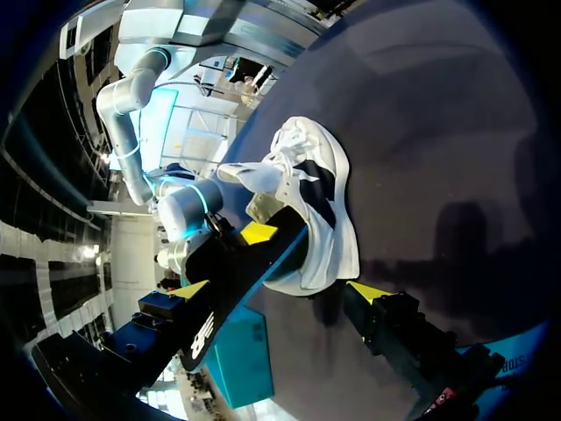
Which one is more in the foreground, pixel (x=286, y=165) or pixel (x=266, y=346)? Pixel (x=286, y=165)
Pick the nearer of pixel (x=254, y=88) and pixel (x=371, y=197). Pixel (x=371, y=197)
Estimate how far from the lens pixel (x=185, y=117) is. About 283.5 cm
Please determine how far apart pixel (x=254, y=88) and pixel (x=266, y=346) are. About 260.4 cm
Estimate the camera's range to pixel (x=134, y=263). About 581.2 cm
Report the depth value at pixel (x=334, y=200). About 23.6 cm
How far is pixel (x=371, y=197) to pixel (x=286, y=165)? About 12.0 cm
